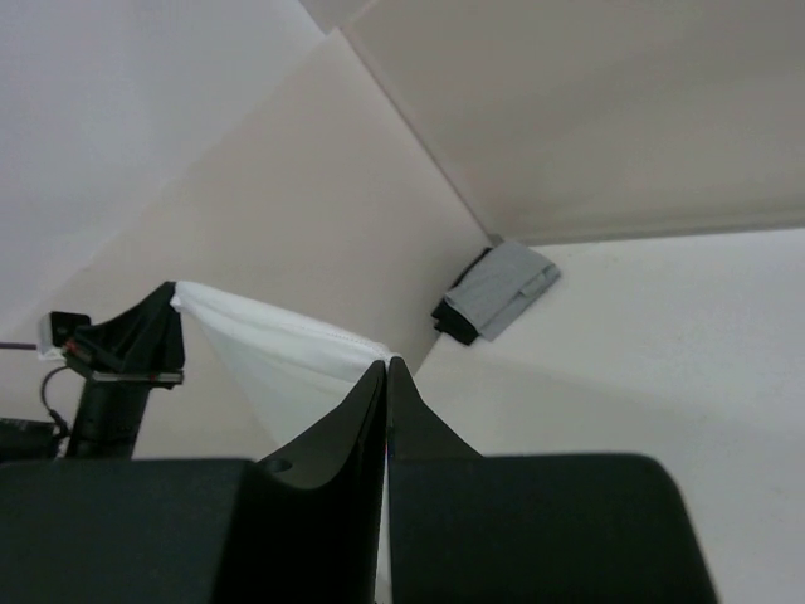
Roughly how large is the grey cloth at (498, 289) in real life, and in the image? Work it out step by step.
Real size ≈ 17.8 cm
Edges: (468, 320), (535, 253)
Size in the image = √((535 - 468)² + (320 - 253)²) = 95 px
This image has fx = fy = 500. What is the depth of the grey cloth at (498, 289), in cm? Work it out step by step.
Depth = focal length · real size / size in the image = 500 · 17.8 / 95 = 93.7 cm
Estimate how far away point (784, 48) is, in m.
0.525
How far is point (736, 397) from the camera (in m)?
0.556
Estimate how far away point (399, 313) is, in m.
1.034
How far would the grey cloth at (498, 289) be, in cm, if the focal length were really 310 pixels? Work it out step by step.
Depth = focal length · real size / size in the image = 310 · 17.8 / 95 = 58.1 cm
